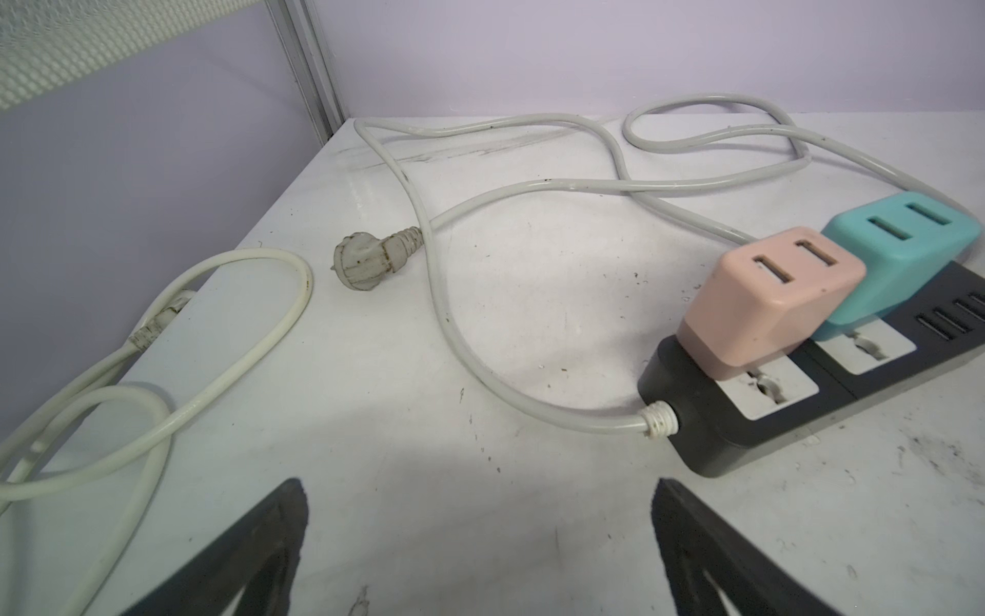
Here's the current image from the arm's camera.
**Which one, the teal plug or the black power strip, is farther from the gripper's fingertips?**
The teal plug.

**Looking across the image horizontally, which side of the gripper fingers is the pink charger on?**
Right.

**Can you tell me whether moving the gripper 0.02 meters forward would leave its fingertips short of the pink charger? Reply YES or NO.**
YES.

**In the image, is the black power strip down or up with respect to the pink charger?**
Down.

